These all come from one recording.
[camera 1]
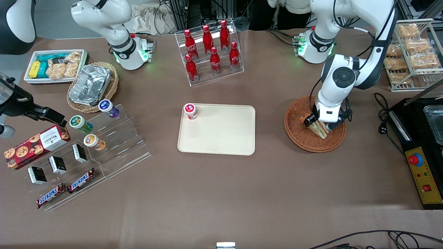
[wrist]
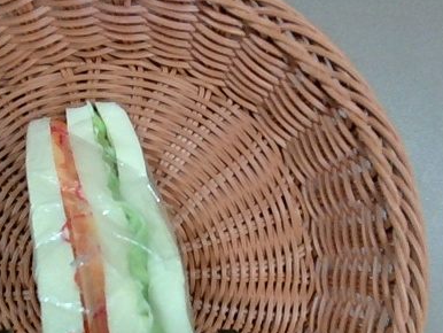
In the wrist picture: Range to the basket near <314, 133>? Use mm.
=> Approximately 212 mm.
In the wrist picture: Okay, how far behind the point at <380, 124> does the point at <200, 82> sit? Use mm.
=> Approximately 35 mm.
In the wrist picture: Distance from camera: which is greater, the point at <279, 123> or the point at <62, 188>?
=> The point at <279, 123>.
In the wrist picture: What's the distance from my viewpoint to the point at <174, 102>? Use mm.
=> Approximately 226 mm.
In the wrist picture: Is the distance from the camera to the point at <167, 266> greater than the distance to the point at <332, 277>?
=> No.
